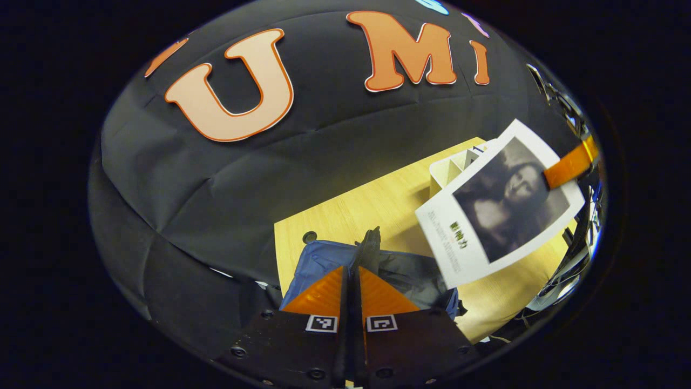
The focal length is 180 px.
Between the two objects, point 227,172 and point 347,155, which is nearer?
point 227,172

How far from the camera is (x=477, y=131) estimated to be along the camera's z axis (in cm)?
64.1

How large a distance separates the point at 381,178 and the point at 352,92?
41.8cm

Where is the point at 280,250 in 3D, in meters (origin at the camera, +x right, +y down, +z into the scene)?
(-0.235, 0.221, 0.583)

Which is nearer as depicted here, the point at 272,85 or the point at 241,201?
the point at 272,85

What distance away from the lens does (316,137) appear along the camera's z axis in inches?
17.64

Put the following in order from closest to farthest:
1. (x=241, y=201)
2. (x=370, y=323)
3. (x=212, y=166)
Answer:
1. (x=370, y=323)
2. (x=212, y=166)
3. (x=241, y=201)

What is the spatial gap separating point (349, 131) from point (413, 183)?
0.34m

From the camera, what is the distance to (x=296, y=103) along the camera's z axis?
341mm

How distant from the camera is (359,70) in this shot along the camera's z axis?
0.30 metres

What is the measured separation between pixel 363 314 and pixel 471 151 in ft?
1.50

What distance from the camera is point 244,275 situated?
2.042 ft

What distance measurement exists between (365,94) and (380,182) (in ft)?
1.31

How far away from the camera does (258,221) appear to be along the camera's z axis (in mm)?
616

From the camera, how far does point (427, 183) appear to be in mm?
610

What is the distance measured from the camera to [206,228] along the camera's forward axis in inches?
17.94

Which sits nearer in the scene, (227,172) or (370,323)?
(370,323)

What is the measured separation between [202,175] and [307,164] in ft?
1.12

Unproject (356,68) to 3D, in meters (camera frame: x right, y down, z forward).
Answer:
(0.029, -0.341, 0.293)

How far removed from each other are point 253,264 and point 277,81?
2.563 ft

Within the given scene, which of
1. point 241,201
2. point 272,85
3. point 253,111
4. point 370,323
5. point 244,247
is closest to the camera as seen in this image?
point 370,323

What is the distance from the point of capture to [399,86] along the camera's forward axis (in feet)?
1.18

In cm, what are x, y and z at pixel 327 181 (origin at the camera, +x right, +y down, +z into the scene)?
(-5.6, -6.9, 60.6)
